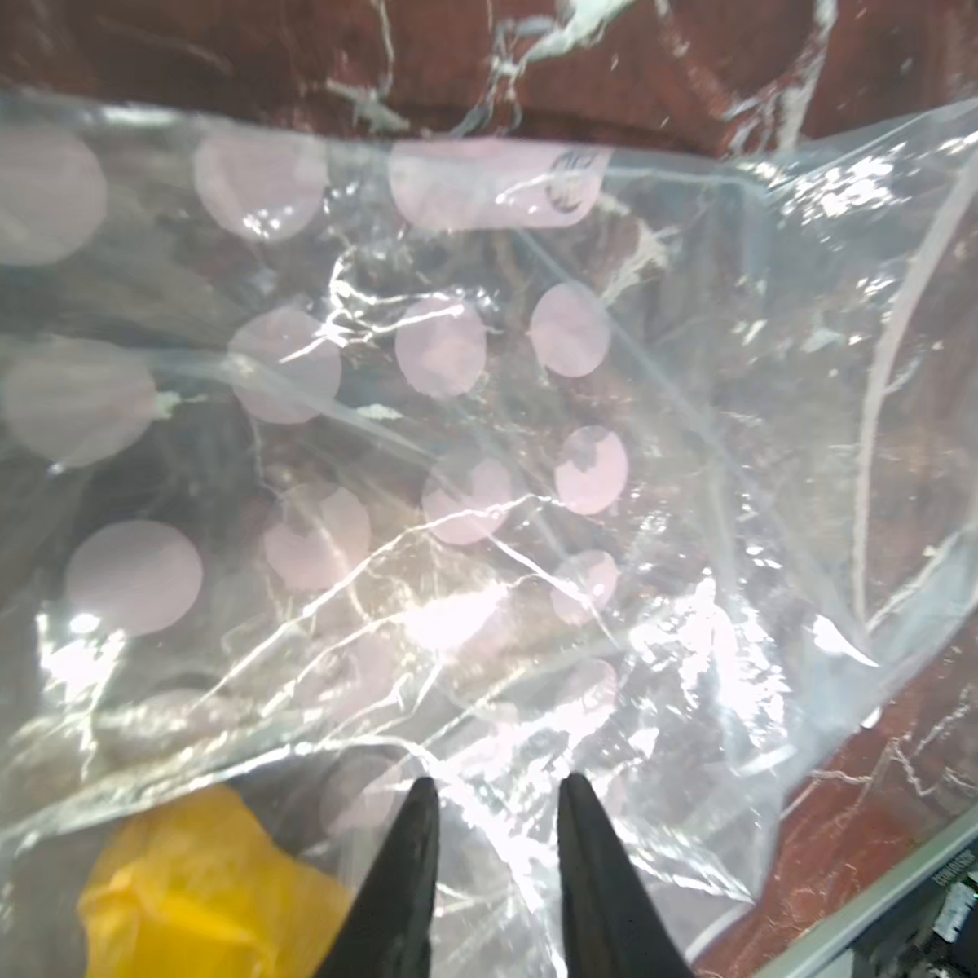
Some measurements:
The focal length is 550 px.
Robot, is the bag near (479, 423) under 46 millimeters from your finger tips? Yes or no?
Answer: no
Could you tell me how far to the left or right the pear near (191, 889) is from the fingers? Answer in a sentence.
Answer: I'd say 71 millimeters left.
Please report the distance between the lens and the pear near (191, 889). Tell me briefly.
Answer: Maybe 125 millimeters.
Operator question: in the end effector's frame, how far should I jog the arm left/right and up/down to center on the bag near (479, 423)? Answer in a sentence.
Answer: Shift 6 millimeters left and 31 millimeters up.
